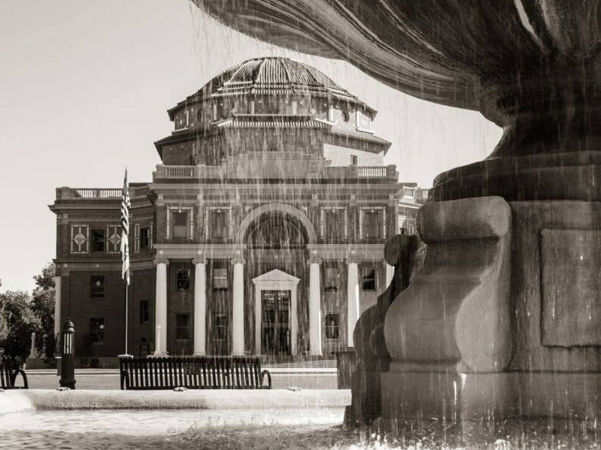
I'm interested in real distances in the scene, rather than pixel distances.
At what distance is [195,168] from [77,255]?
13275 mm

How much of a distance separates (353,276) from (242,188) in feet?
29.7

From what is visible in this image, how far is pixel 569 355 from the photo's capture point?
5.60 metres

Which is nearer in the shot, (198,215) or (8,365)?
(8,365)

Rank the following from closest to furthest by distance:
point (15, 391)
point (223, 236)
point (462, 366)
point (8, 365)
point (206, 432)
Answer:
point (462, 366), point (206, 432), point (15, 391), point (8, 365), point (223, 236)

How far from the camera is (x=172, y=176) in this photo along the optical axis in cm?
5850

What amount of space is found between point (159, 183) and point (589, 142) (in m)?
53.4

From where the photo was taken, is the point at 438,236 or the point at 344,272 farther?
the point at 344,272

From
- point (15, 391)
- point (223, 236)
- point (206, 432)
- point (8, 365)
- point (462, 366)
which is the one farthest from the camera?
point (223, 236)

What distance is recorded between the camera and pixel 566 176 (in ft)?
19.4

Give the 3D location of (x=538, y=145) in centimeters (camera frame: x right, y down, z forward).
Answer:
(169, -57, 645)

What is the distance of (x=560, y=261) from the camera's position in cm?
568

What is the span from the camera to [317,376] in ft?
103

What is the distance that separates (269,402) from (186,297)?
163 ft

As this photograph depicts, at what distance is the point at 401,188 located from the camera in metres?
58.9

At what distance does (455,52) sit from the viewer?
679 centimetres

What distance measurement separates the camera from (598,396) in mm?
5494

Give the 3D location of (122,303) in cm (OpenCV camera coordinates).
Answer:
(-1271, 563, 6428)

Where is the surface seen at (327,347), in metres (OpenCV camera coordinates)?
(1.69, 7.67, 56.51)

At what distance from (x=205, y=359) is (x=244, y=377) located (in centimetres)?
78

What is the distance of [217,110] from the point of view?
214 ft

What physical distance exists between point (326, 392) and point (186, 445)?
423 cm
